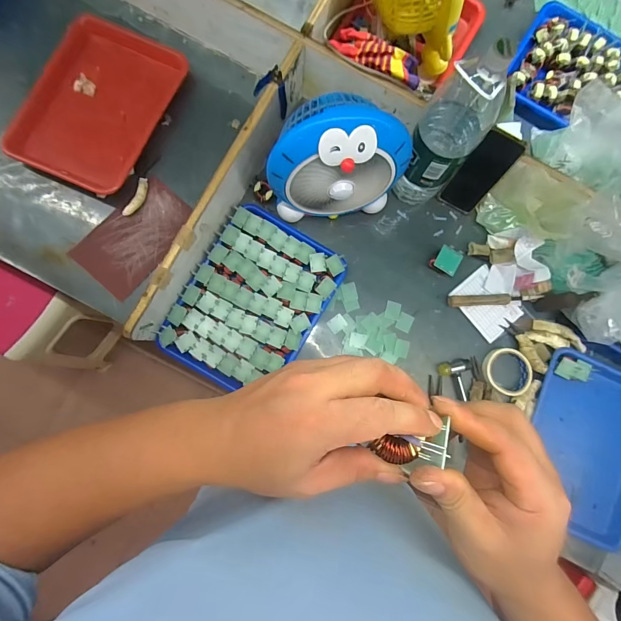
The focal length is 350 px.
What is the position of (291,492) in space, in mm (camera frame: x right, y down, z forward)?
(-11, 113, 211)

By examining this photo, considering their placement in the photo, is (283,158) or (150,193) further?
(150,193)

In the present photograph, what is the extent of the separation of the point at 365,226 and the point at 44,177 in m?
0.67

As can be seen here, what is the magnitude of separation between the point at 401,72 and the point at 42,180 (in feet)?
2.45

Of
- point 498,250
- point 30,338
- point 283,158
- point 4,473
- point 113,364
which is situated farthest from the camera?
point 113,364

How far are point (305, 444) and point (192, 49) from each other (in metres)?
0.90

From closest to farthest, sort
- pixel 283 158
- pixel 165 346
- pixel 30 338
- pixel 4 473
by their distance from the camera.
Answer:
1. pixel 4 473
2. pixel 283 158
3. pixel 165 346
4. pixel 30 338

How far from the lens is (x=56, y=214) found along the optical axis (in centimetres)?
71.6

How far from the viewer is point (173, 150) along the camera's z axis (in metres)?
0.75

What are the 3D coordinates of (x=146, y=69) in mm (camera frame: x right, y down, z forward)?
(-342, -500, 740)

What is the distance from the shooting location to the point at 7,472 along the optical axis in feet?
0.78

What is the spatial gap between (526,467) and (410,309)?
1.748 feet

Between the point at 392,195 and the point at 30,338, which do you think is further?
the point at 30,338

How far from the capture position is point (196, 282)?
26.10 inches

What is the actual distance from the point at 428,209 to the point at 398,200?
70 mm

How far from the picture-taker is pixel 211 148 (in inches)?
30.46

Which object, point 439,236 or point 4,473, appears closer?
point 4,473

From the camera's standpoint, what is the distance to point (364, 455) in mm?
226

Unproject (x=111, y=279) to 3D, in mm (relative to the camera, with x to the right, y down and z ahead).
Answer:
(-399, -61, 699)

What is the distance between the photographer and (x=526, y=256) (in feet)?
2.31

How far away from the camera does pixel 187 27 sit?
2.491 ft

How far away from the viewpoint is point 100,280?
2.298 feet

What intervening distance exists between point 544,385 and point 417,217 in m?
0.43
